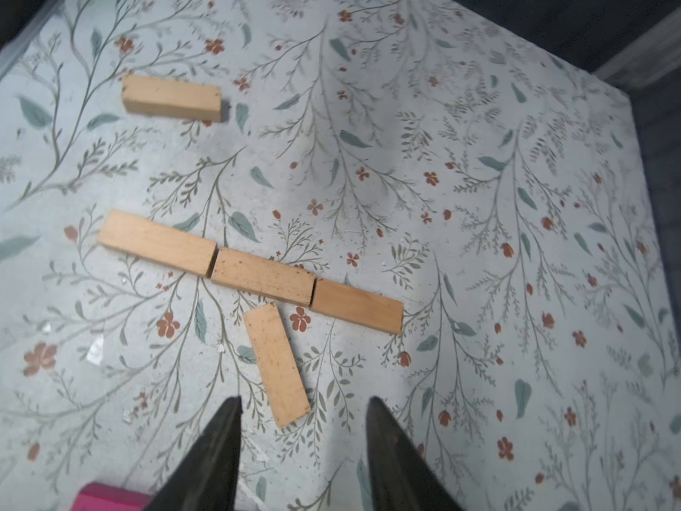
Q: What's the distance from my viewpoint to the lone tan block at (x=171, y=98), in millimeters? Leave out the unit.
A: 222
Q: Now find how far the angled tan block at (x=276, y=365) is from the lone tan block at (x=171, y=98). (Unit: millimeters) Leave out the unit.
A: 218
Q: Measure how much further back the spot at pixel (x=539, y=132) is relative to the spot at pixel (x=380, y=314). (Unit: millimeters) Leave out the unit.
A: 169
Q: Tell me whether the angled tan block at (x=276, y=365) is closer to the camera than the spot at pixel (x=620, y=256).
A: yes
Q: Estimate the real-world distance between the spot at pixel (x=380, y=314) and the spot at pixel (x=620, y=256). (Unit: millimeters) Leave out the unit.
A: 340
